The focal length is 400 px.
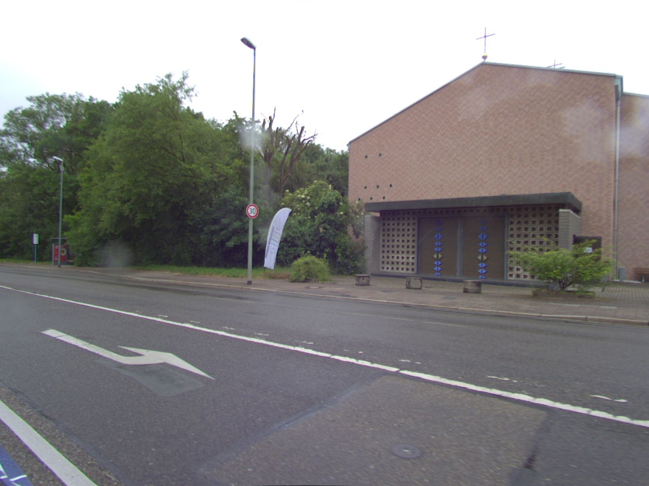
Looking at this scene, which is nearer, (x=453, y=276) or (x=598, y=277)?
(x=598, y=277)

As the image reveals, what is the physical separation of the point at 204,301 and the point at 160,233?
20.6 m

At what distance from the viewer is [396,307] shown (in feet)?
37.6

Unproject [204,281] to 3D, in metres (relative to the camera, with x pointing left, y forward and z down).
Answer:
(5.97, 19.79, 1.87)

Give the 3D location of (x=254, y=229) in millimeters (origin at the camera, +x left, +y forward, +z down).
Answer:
(4493, 25785, -863)

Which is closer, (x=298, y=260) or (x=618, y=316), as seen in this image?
(x=618, y=316)

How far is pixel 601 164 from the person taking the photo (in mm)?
20317

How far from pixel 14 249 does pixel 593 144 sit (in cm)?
6365

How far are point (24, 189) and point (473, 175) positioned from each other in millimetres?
51032

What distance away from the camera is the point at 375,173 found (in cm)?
2764

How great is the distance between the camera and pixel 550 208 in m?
18.4

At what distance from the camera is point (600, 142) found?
800 inches

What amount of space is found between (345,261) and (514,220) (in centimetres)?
864

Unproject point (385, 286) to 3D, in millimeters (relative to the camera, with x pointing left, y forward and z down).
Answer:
(-2537, 16912, 1761)

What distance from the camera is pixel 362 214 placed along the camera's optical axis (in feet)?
83.8

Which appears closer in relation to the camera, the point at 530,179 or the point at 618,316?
the point at 618,316

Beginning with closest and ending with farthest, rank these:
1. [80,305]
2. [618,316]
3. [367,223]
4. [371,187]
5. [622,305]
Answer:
1. [618,316]
2. [80,305]
3. [622,305]
4. [367,223]
5. [371,187]

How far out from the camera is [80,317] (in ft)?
27.3

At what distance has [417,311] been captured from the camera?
10663 mm

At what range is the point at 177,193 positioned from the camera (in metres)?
26.9

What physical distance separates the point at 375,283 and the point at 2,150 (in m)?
54.9

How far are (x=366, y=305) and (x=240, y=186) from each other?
17.8 m

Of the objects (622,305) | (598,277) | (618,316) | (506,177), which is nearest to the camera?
(618,316)
